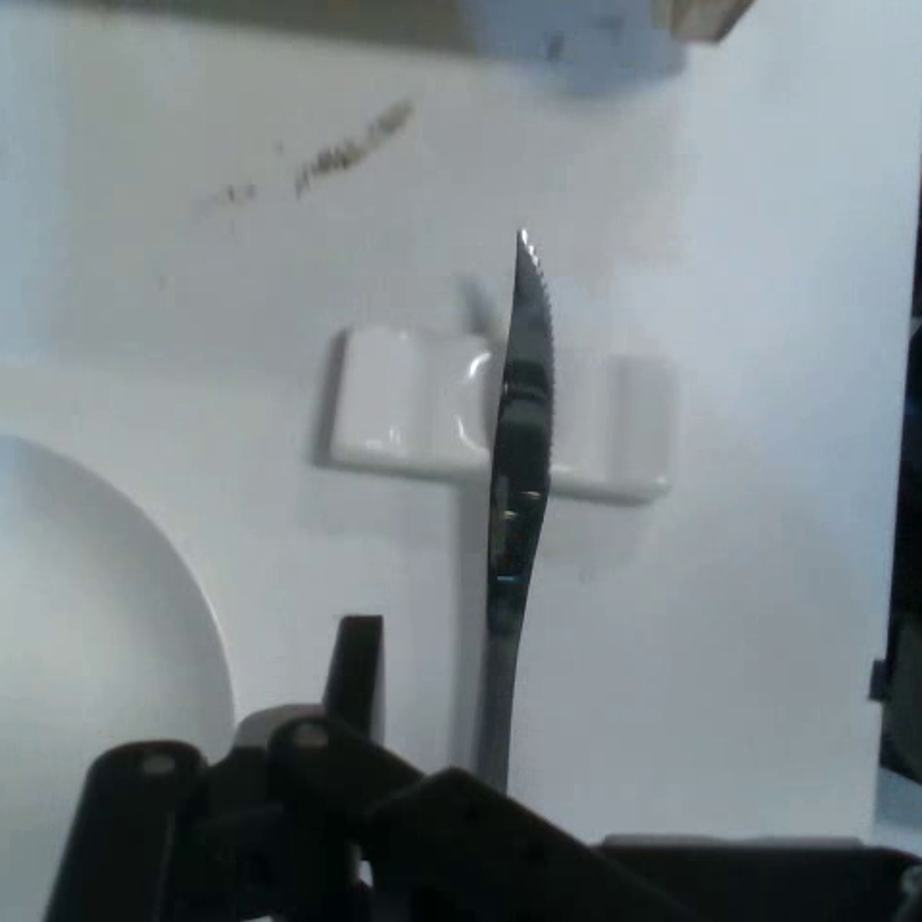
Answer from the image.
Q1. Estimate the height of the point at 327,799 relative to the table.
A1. 22.9 cm

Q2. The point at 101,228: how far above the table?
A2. 0.0 cm

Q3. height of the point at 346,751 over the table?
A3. 22.1 cm

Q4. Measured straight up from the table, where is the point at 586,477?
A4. 1.5 cm

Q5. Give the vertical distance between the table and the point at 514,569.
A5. 2.1 cm

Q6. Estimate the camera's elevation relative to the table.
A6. 35.1 cm

